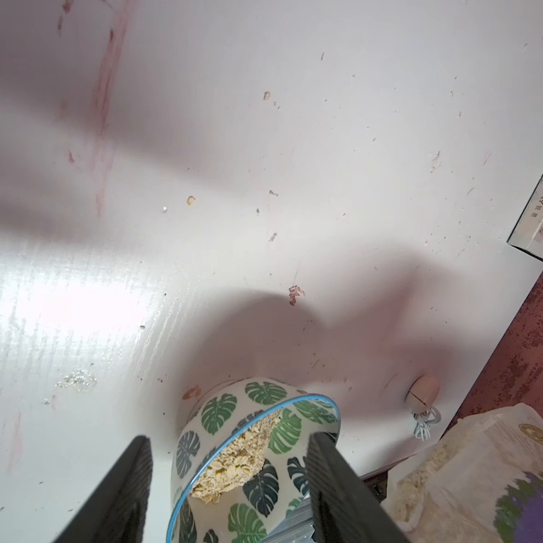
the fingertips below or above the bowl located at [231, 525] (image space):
above
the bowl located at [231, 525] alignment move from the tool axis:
0.1 centimetres to the right / 14.7 centimetres down
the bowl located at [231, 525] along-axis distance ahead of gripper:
5.2 centimetres
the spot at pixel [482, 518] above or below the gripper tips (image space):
below
